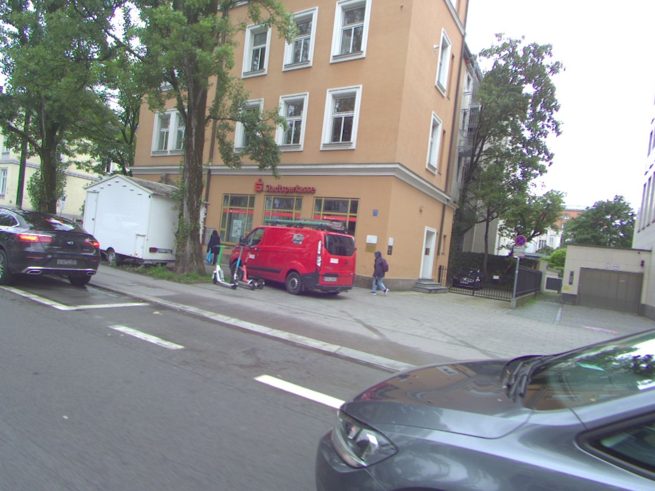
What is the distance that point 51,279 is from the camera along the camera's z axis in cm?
994

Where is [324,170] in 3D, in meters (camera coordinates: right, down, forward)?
(-0.13, -3.18, 17.82)

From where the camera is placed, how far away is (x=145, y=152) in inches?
966

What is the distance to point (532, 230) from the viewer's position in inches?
1386

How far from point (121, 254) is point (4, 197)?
3069 centimetres

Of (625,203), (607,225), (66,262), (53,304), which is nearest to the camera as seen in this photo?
(53,304)

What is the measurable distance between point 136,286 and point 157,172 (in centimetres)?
1543

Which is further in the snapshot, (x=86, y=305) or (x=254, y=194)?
(x=254, y=194)

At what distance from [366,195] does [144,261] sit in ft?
29.0

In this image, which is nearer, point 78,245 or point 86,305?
point 86,305

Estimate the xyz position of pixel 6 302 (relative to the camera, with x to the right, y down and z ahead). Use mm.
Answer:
(-5523, 937, 6705)

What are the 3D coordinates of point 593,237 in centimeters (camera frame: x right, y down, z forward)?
(4683, -122, 7315)

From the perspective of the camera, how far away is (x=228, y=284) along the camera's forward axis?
11.7 metres

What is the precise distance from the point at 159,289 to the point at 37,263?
268 cm

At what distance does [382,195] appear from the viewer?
1640cm

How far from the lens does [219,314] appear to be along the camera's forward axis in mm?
7812

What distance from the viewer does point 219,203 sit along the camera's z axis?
2115 cm

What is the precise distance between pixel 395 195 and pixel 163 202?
8798mm

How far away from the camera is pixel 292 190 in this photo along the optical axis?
60.8 feet

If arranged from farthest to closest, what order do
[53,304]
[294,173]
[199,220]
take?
1. [294,173]
2. [199,220]
3. [53,304]

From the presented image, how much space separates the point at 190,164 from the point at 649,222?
26918mm

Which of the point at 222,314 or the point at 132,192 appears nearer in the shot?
the point at 222,314

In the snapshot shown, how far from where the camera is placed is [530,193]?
35.3 m
